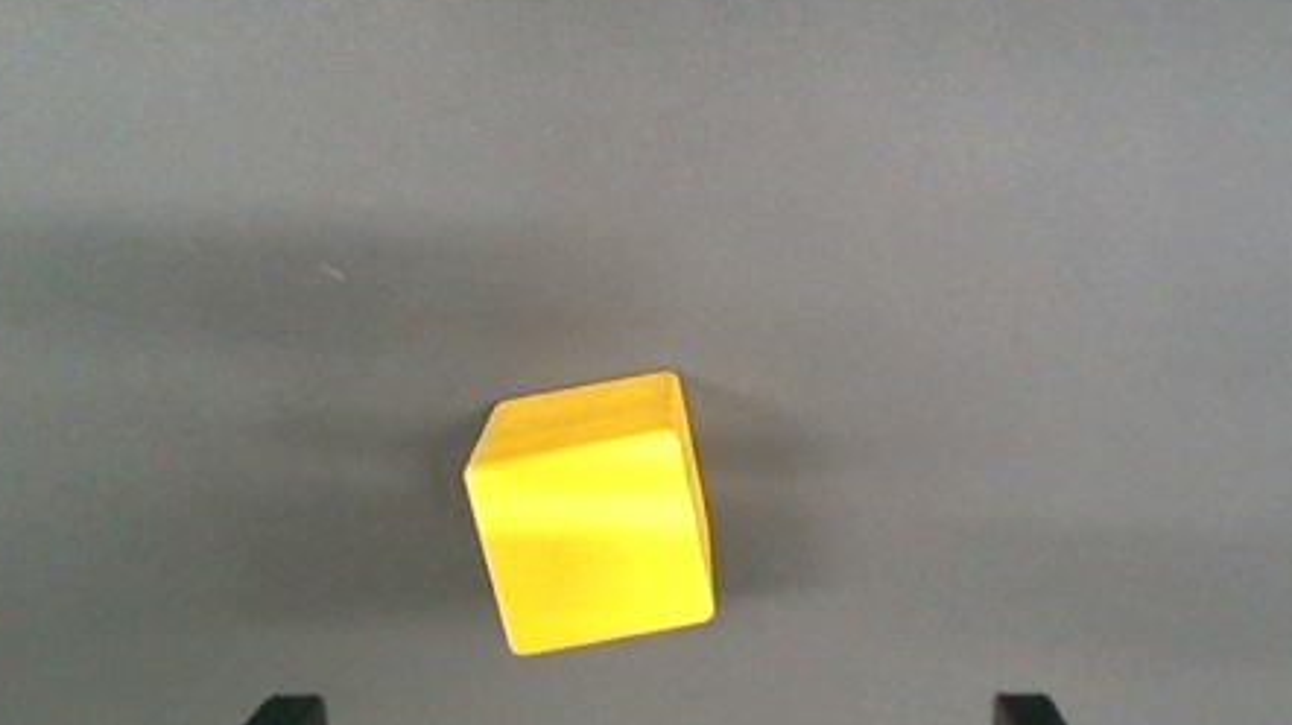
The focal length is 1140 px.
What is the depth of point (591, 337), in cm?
30.1
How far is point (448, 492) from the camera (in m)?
0.311
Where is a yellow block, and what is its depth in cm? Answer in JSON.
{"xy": [583, 489], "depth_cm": 25.8}
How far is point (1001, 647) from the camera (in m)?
0.330
